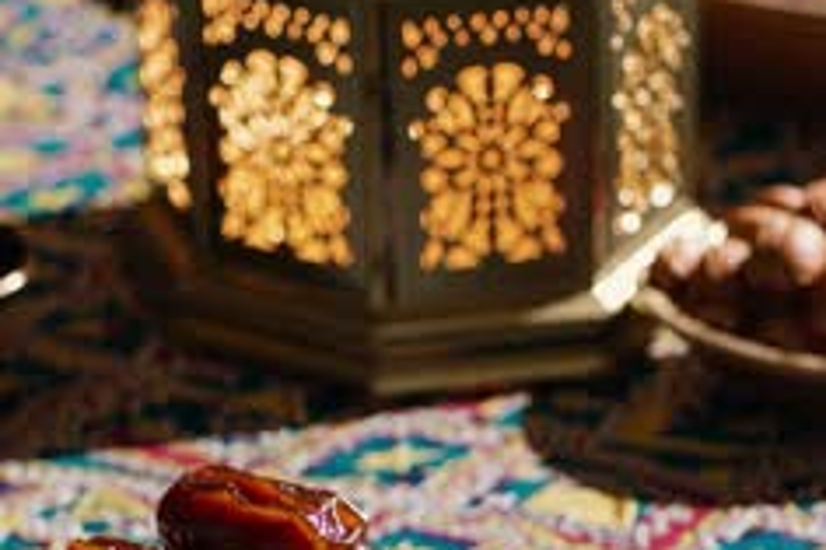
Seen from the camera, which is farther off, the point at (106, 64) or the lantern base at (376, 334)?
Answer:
the point at (106, 64)
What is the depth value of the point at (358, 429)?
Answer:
~85.8 centimeters
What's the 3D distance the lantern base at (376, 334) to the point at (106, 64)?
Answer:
~20.2 centimeters
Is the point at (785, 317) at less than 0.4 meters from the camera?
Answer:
no
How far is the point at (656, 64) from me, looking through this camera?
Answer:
~88.3 centimeters
